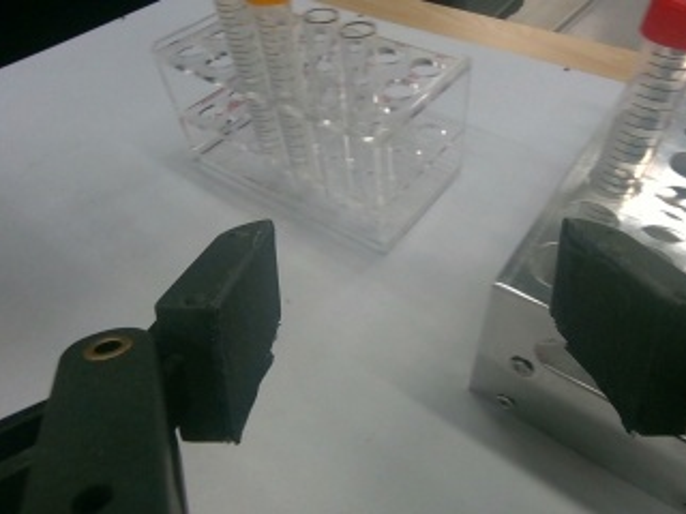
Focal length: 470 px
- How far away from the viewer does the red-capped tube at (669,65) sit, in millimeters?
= 120
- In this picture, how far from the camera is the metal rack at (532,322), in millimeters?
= 137
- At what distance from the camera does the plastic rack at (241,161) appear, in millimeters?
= 303
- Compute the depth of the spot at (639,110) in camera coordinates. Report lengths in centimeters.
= 13.3
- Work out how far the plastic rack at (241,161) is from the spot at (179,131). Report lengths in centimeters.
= 6.3
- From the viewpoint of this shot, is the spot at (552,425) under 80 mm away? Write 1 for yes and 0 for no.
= 0
